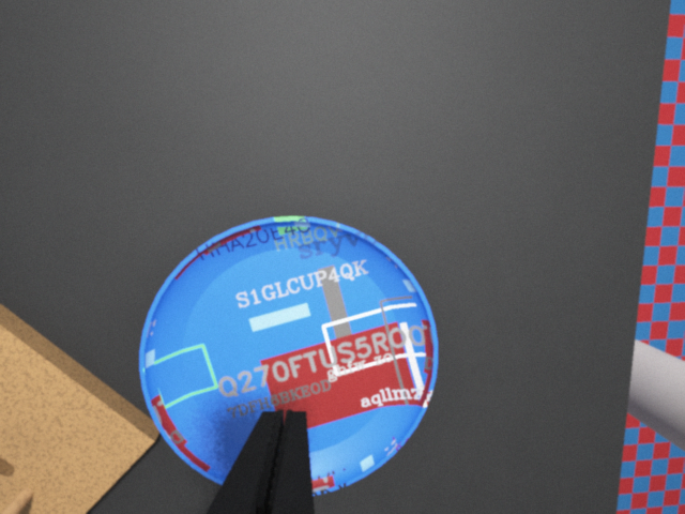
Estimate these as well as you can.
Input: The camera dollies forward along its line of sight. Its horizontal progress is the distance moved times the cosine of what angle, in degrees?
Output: ~79 deg
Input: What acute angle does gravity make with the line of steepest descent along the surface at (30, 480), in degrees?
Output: ~90 deg
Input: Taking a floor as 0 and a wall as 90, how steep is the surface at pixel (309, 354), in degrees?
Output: ~0 deg
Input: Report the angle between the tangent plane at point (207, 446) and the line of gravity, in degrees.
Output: ~57 deg
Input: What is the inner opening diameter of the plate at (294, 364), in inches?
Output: ~6 in
